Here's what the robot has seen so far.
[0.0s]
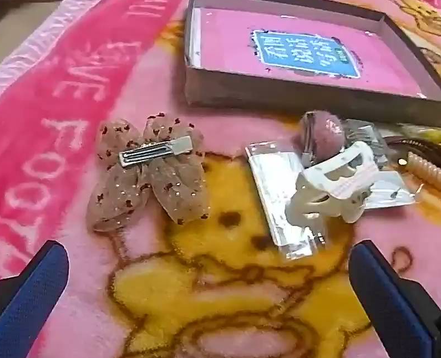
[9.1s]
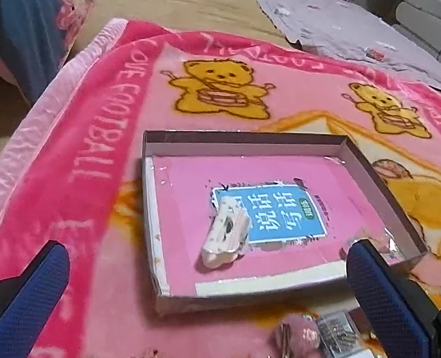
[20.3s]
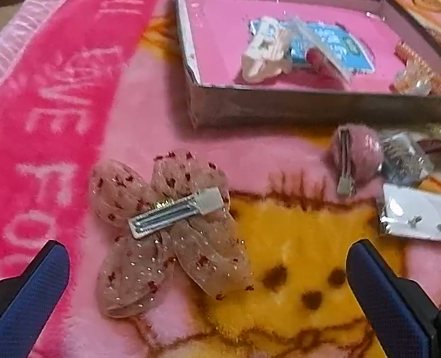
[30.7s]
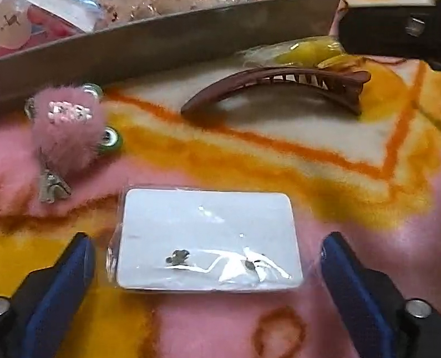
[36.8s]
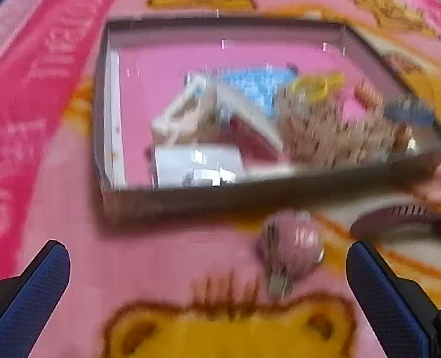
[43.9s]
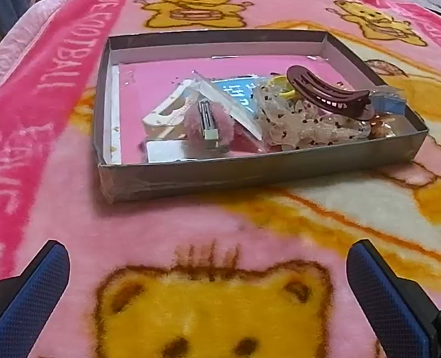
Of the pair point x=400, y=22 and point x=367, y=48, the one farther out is point x=400, y=22.
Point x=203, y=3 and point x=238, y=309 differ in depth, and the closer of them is point x=238, y=309.
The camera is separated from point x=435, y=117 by 38.3 cm.
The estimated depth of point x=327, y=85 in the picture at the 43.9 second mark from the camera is 33.2 cm.
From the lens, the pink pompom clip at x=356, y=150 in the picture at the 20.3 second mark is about 21.8 cm away.
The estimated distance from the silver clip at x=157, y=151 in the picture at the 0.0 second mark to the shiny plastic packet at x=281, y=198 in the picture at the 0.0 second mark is 9.0 cm.
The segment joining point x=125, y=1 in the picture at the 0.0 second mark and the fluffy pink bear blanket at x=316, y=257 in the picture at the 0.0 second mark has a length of 42.1 cm.
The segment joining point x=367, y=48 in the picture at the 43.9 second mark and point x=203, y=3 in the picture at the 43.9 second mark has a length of 29.8 cm.
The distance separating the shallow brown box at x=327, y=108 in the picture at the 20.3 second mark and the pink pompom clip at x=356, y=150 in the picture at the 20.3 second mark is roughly 4.7 cm.
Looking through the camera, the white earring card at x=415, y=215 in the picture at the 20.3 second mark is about 20.7 cm away.
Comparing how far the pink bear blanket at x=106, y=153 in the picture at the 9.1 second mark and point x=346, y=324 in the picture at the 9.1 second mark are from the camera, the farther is the pink bear blanket at x=106, y=153 in the picture at the 9.1 second mark.
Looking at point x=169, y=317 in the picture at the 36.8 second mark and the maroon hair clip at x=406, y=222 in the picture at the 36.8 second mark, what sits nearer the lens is point x=169, y=317 in the picture at the 36.8 second mark.
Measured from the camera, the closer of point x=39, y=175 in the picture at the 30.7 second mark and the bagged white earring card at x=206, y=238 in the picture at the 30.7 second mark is the bagged white earring card at x=206, y=238 in the picture at the 30.7 second mark.
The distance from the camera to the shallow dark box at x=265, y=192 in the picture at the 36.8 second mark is 22.7 cm.
